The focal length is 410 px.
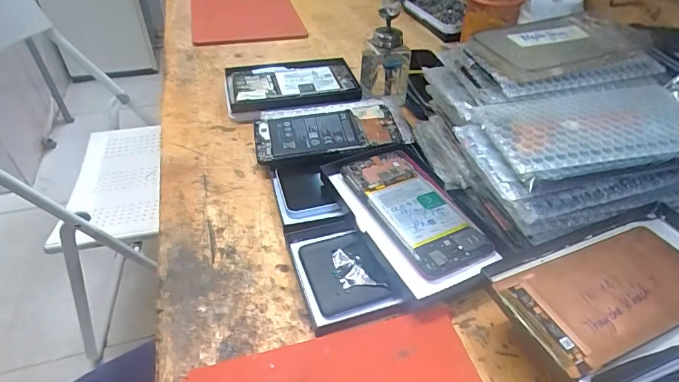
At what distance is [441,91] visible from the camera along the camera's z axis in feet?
1.304

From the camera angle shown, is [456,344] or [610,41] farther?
[610,41]

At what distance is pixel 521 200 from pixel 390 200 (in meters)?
0.122

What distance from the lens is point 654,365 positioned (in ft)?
0.837

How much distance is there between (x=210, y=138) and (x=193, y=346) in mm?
272

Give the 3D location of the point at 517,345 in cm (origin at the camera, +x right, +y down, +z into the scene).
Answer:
(14.0, 12.2, 32.6)

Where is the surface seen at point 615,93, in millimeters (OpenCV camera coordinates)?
(234, -83, 352)

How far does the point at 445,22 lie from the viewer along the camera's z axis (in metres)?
0.700

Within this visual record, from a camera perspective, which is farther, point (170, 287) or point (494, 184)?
point (170, 287)

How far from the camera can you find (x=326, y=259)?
0.368m

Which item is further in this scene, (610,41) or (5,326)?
(5,326)

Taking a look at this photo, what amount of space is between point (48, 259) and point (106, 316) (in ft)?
0.800

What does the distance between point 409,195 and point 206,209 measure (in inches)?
8.01

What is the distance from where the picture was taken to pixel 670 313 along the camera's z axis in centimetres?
26.9

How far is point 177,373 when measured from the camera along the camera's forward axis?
0.971ft

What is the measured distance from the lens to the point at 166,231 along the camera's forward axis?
0.392 meters

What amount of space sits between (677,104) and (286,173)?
14.02 inches

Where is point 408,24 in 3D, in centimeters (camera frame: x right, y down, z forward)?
(12.3, -29.9, 74.4)

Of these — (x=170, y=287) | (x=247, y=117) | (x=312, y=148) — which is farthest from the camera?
(x=247, y=117)

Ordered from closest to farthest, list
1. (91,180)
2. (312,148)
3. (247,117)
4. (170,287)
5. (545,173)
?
1. (545,173)
2. (170,287)
3. (312,148)
4. (247,117)
5. (91,180)

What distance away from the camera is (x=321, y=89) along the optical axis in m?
0.550

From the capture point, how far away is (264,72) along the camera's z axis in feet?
1.883

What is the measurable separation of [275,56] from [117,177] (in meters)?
0.464
